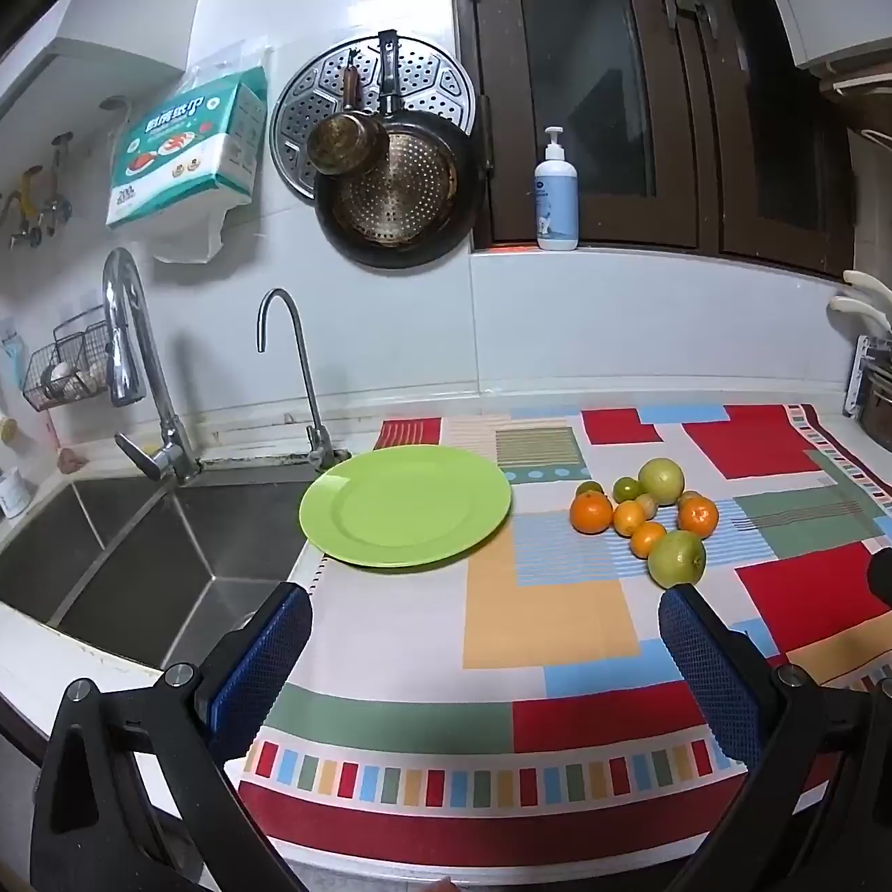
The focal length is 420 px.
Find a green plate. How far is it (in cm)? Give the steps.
Position in the image: (400, 506)
Opposite edges: (299, 518), (510, 494)
Apparent size = sqrt((510 - 299)^2 + (518 - 494)^2) = 212 px
Real size: about 21.9 cm
Depth = focal length * real size / apparent size = 420 * 21.9 / 212 = 43.4 cm
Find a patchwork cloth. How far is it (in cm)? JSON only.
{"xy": [495, 707], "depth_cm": 24.1}
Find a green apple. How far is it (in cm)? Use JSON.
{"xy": [678, 558], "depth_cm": 29.7}
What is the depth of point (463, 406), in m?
0.619
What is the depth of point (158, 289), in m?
0.512
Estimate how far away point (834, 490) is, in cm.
40.6
